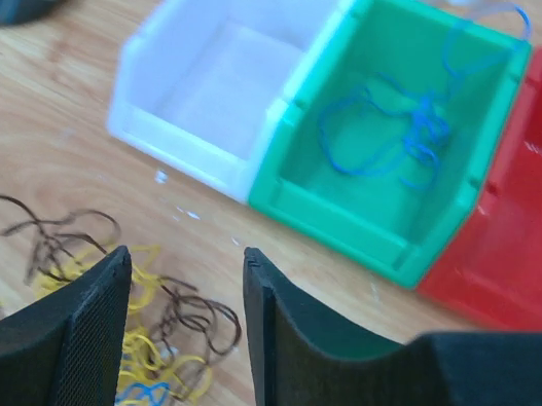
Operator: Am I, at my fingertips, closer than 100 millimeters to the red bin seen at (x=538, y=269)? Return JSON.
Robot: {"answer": false}
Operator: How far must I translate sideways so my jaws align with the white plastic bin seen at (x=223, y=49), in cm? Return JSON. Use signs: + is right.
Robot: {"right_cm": 2.1}
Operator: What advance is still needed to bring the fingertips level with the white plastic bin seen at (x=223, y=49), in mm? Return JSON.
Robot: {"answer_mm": 281}
